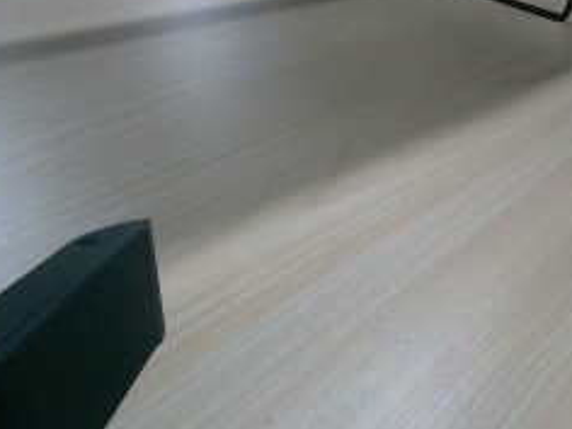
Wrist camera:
How much further from the camera does pixel [372, 64] appear to be than pixel [233, 321]? Answer in a sentence.
Answer:
It's 18.3 centimetres deeper.
How much further from the camera does pixel [345, 95] appear to be than pixel [107, 350]? Answer in a sentence.
Answer:
It's 25.6 centimetres deeper.
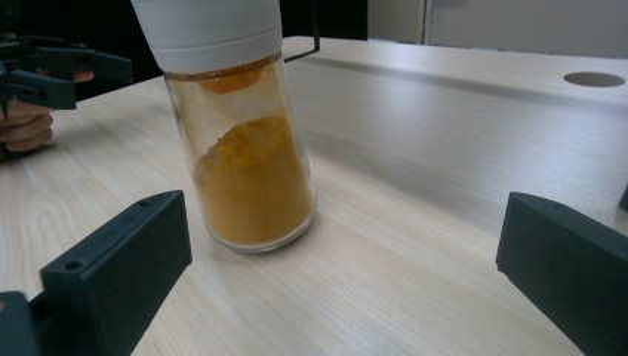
How much further from the camera does pixel [495, 97] appear to be than pixel [242, 252]? Answer in a sentence.
Answer:
It's 15.6 centimetres deeper.
